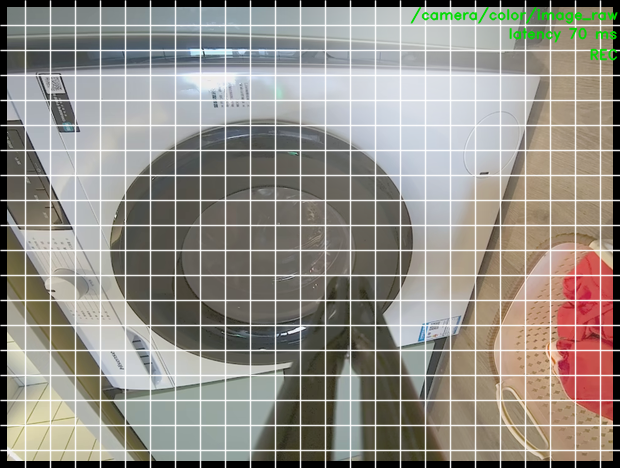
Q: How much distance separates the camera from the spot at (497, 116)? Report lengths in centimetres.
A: 48.8 centimeters
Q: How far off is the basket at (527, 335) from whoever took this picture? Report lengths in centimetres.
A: 46.6 centimeters
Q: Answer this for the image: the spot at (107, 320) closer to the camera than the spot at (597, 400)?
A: no
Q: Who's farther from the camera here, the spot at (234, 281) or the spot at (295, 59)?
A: the spot at (234, 281)
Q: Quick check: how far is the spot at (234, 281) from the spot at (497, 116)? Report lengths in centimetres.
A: 54.6 centimeters
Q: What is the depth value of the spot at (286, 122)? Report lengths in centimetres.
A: 44.7 centimeters
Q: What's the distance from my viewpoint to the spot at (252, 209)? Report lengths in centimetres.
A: 52.0 centimeters
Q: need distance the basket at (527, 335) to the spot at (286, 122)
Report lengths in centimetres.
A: 50.4 centimeters
